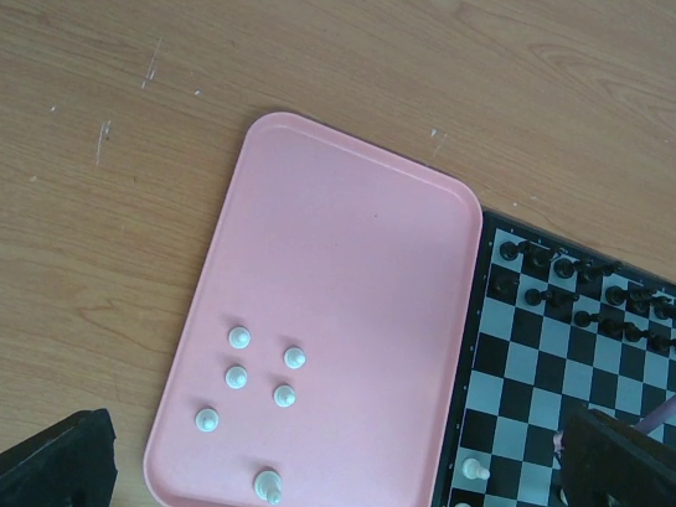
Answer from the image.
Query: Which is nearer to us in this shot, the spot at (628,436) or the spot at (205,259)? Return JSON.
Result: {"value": "spot at (628,436)"}
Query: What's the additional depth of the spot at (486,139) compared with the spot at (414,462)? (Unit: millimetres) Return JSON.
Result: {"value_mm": 87}
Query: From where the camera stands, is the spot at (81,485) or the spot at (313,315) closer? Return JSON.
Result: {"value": "spot at (81,485)"}
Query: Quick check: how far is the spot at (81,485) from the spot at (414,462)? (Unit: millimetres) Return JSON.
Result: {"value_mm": 348}
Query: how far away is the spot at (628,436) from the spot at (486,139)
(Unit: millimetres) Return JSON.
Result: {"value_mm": 430}
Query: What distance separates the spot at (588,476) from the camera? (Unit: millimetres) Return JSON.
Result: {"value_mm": 86}
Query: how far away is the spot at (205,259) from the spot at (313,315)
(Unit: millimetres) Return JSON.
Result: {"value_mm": 93}
